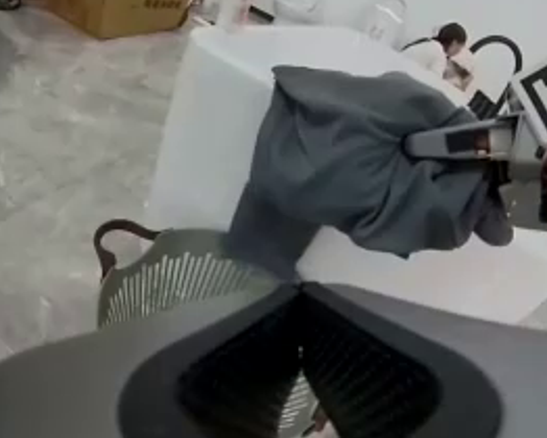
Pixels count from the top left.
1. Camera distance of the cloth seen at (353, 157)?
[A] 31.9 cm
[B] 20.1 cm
A
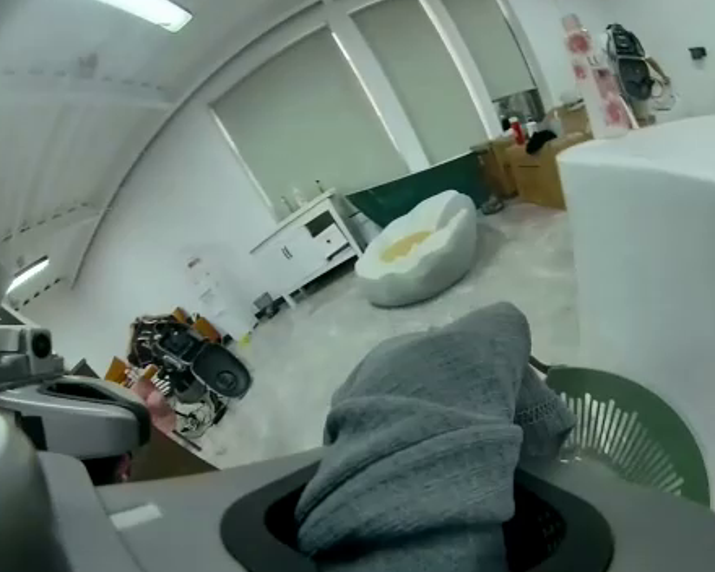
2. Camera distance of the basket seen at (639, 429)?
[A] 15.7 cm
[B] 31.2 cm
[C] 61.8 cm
A
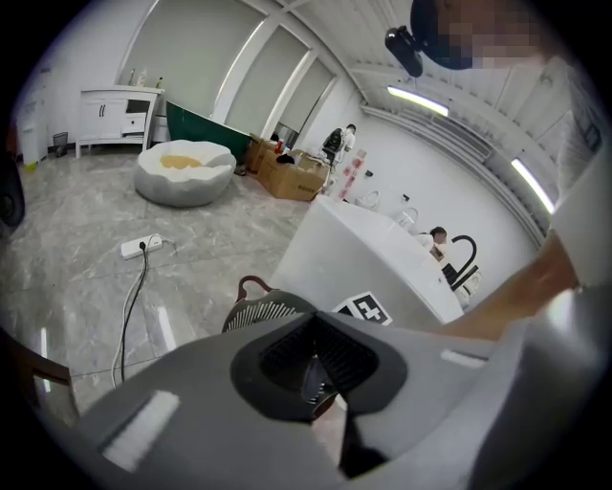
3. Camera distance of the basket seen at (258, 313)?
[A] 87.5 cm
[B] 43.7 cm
B
